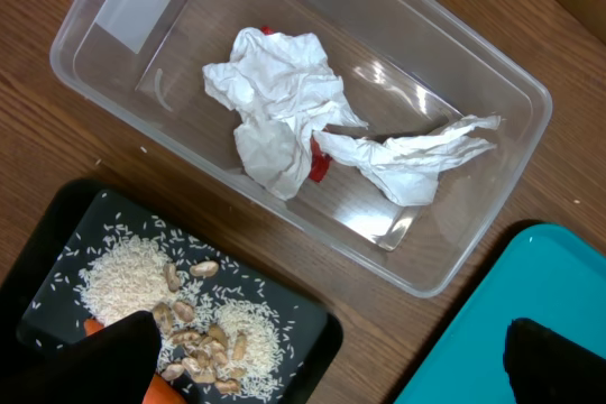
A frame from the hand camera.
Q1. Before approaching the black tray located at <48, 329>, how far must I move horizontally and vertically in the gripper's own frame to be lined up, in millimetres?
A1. left by 262, down by 177

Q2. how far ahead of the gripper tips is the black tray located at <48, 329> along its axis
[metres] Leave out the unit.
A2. 0.174

